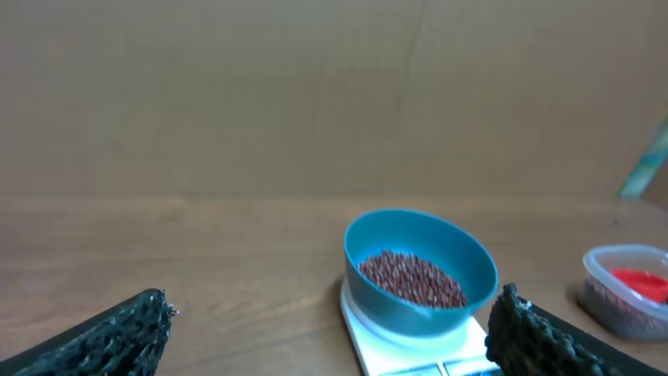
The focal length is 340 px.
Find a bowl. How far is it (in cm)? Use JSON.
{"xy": [398, 230], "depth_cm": 45.1}
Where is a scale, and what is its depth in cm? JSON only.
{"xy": [395, 354], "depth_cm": 34.7}
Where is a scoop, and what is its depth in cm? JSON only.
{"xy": [648, 283], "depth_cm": 47.5}
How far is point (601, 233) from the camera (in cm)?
68.4
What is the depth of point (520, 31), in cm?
59.0
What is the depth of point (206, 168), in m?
0.582
